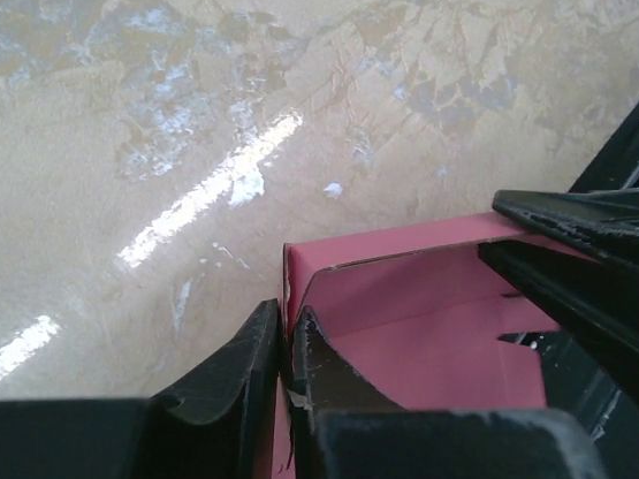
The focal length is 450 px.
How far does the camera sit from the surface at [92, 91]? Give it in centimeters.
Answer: 22.1 centimeters
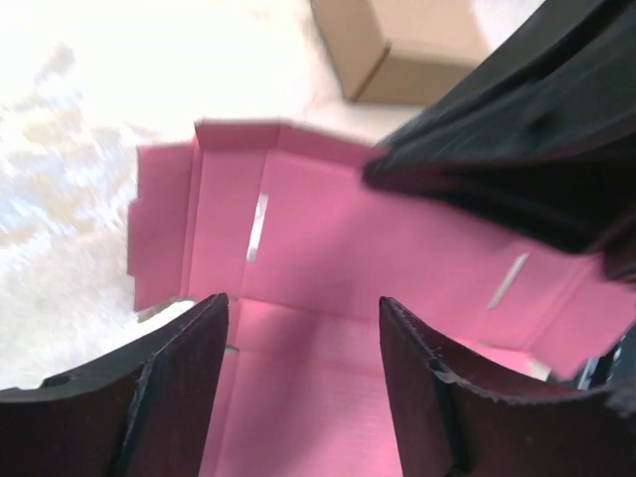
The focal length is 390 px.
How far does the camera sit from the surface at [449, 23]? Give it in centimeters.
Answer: 26.0 centimeters
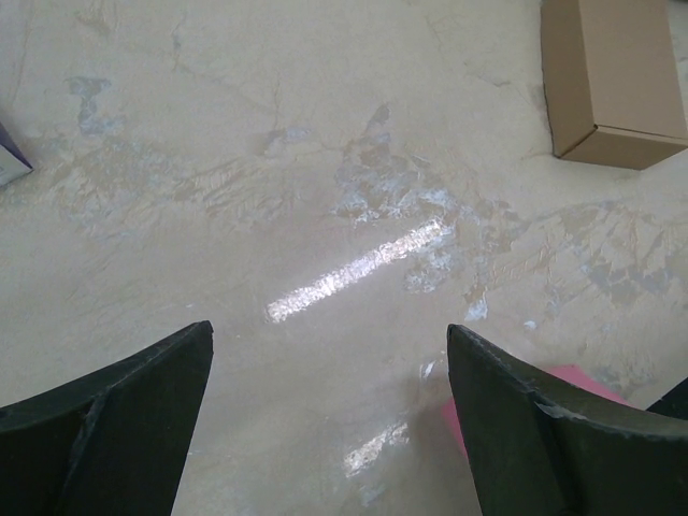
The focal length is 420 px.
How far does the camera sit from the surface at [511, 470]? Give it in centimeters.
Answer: 9.0 centimeters
